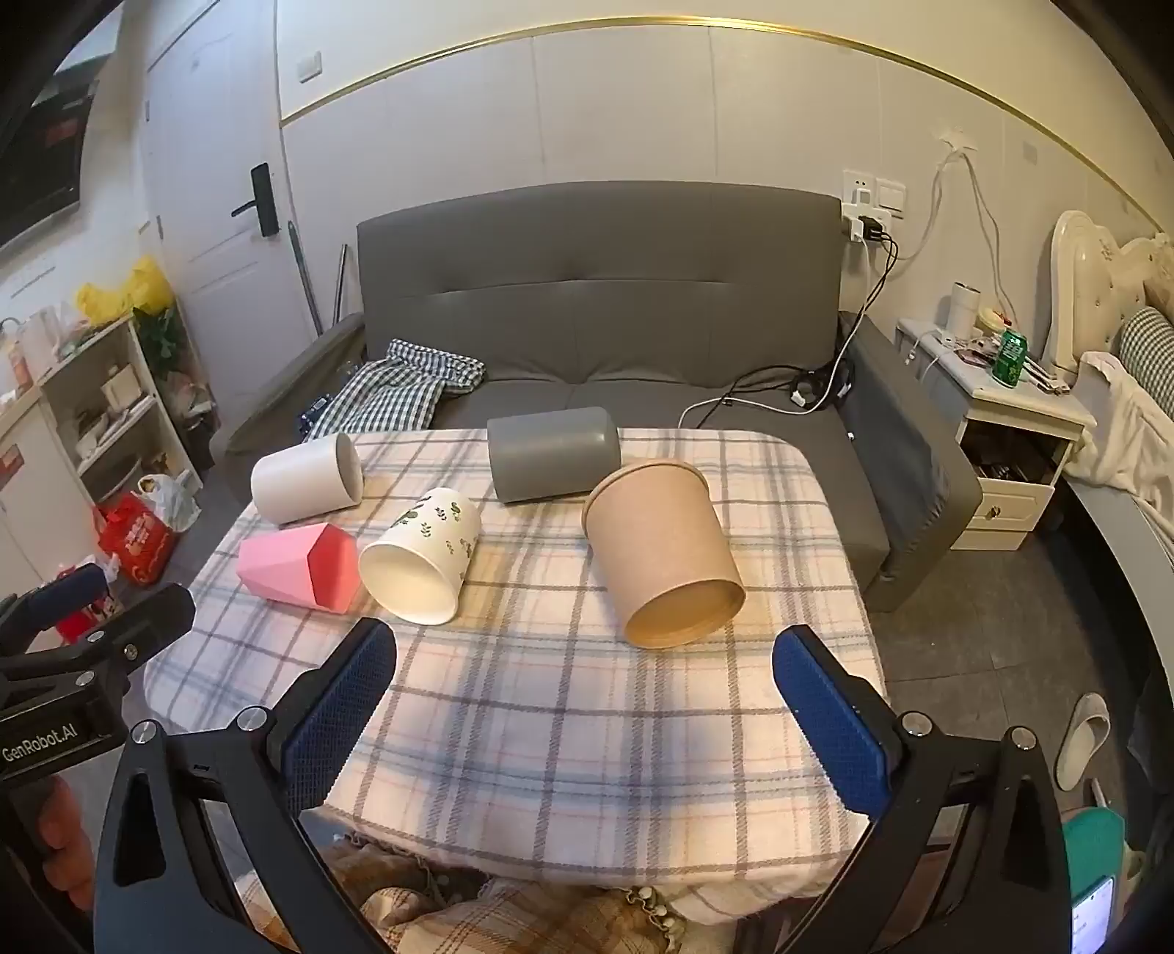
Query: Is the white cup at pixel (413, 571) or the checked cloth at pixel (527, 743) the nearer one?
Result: The checked cloth
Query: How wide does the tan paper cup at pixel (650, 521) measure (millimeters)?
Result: 74 mm
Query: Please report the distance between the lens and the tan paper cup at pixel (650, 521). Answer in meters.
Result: 0.250 m
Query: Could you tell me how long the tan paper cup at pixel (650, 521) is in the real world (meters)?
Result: 0.116 m
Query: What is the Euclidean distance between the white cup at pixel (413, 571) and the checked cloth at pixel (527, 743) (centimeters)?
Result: 14.5 cm
